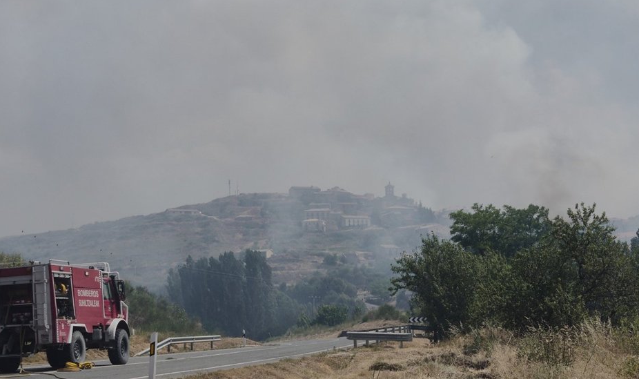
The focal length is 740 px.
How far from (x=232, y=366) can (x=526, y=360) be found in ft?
38.7

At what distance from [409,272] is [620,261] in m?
18.3

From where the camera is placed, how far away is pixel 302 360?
91.9 feet

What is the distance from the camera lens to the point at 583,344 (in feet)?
60.2

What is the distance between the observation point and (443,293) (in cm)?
4050

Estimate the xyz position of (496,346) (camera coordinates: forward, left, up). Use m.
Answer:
(21.31, -4.99, -4.42)

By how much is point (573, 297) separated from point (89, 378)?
15026 millimetres

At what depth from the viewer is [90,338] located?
2424 cm

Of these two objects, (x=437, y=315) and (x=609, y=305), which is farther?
(x=437, y=315)

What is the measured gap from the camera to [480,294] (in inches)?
1236

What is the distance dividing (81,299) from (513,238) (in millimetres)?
60431

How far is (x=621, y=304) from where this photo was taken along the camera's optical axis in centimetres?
2587

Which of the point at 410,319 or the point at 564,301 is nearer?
the point at 564,301

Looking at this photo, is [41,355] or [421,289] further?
[421,289]

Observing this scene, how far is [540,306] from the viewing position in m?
24.5

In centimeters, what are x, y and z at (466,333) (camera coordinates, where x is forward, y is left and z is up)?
(3534, -688, -674)

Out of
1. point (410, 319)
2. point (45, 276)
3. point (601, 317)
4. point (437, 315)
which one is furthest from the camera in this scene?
point (410, 319)

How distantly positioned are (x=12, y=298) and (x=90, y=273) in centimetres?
294

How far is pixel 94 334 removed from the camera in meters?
24.3

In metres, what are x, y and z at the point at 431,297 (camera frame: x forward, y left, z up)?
(41.27, -6.16, -5.95)

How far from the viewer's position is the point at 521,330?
2514cm

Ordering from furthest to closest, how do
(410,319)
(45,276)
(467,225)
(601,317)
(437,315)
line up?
(467,225), (410,319), (437,315), (601,317), (45,276)

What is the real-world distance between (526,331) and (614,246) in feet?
15.5
